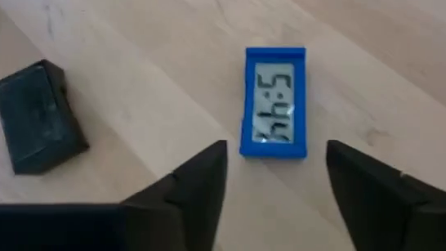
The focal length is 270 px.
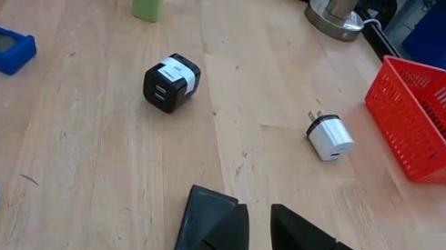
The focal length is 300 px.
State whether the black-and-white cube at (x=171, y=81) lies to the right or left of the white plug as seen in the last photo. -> left
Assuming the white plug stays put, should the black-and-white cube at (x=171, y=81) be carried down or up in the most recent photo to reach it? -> down
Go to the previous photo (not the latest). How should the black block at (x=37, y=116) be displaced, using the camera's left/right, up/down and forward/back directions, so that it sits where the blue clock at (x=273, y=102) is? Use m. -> 0.133 right, then 0.008 up, then 0.004 back
